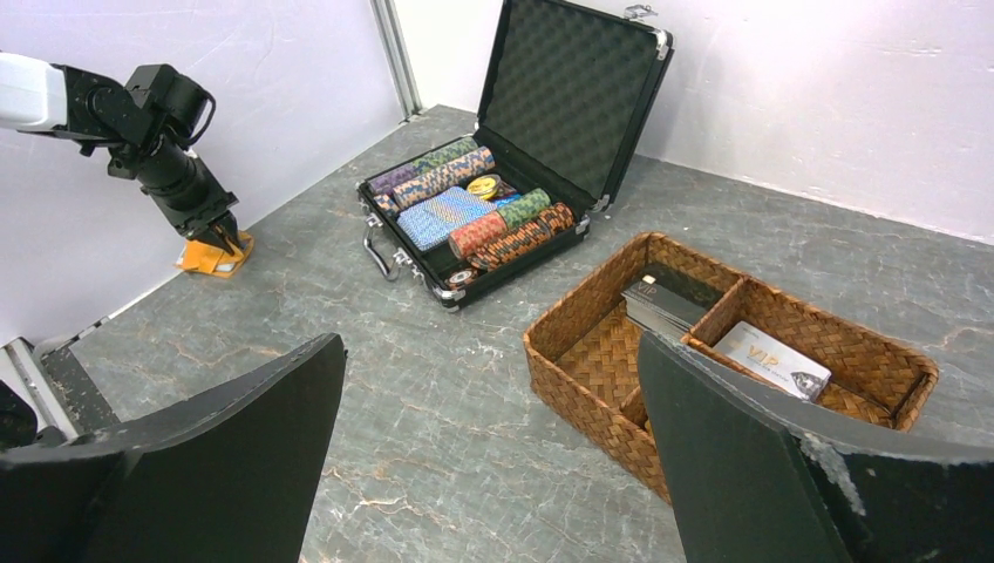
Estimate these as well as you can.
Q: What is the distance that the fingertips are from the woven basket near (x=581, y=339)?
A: 38.7 cm
